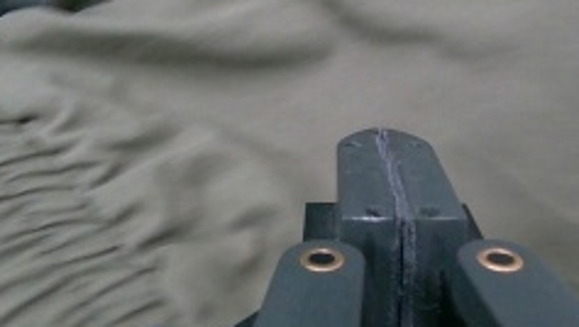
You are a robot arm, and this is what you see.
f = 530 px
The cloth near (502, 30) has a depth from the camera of 0.191m.
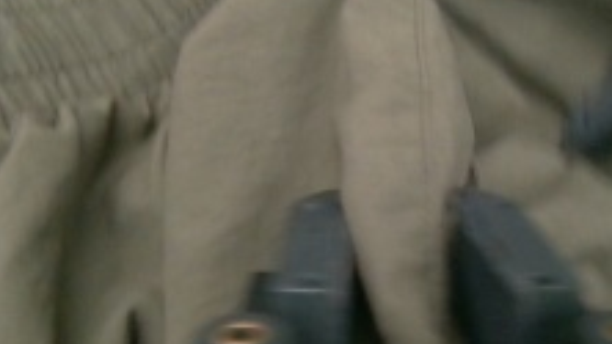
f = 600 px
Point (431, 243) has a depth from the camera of 0.103m.
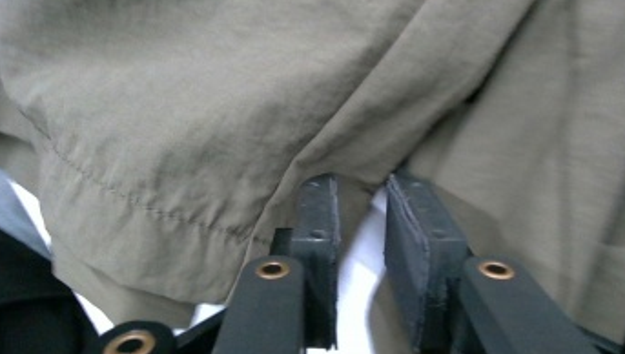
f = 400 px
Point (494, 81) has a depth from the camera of 0.112m.
